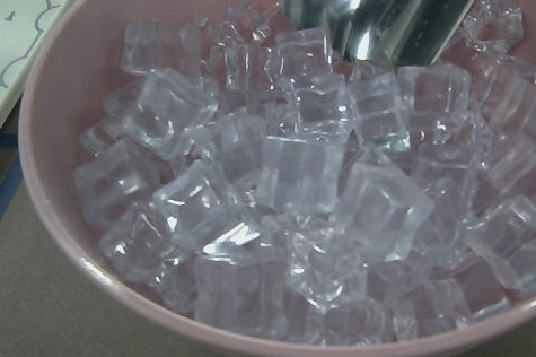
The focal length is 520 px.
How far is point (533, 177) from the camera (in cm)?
18.4
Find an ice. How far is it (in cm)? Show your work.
Location: (301, 168)
Endpoints: (260, 171), (336, 182)
Span in the image = √((336 - 260)² + (182 - 171)²) = 77 px
Actual span ≈ 2.7 cm
Distance from the camera = focal length × actual span / span in the image = 520 × 2.7 / 77 = 18.2 cm
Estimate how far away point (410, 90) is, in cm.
21.3
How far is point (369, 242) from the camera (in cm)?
17.2
